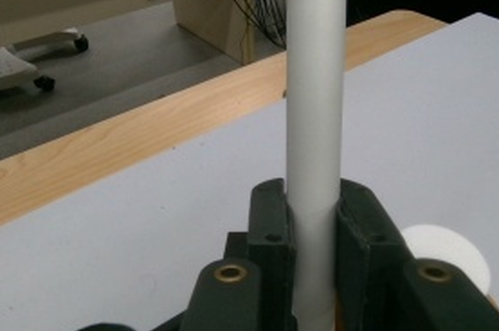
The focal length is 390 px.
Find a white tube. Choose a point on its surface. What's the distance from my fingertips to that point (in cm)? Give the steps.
Where the fingertips would meet: pixel (300, 216), depth ≈ 11.4 cm
White tube: pixel (305, 117), depth ≈ 8.7 cm
Ahead = object depth − fingertip depth = 8.7 − 11.4 = -2.7 cm
Right of the fingertips ≈ -0.1 cm
Down from the fingertips ≈ -2.4 cm
Straight-line distance = √(ahead² + right² + down²) = √((-2.7)² + (-0.1)² + (-2.4)²) = 3.6 cm
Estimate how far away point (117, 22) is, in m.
1.98
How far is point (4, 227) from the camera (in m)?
0.23
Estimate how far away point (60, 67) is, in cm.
165.4
